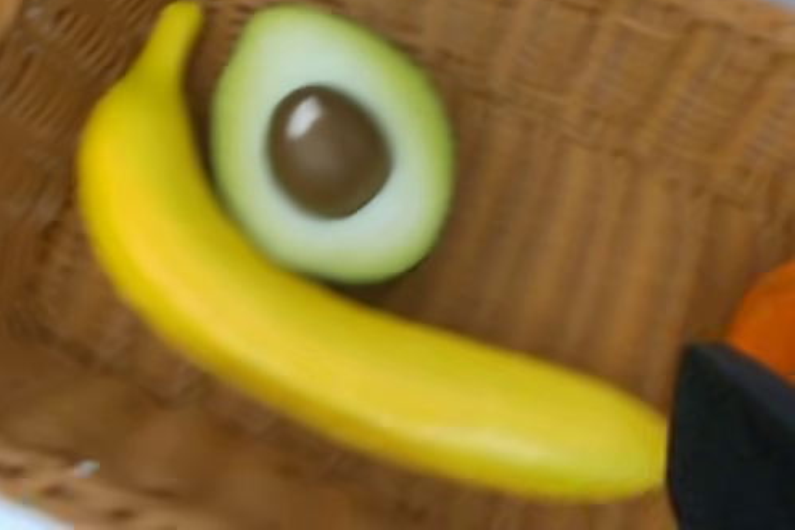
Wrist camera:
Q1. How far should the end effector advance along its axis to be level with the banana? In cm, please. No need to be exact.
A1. 11 centimeters

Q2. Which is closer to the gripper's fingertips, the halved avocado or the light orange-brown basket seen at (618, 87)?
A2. the halved avocado

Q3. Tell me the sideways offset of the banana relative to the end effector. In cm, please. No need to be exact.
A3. right: 3 centimeters

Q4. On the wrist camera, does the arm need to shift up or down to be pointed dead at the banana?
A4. down

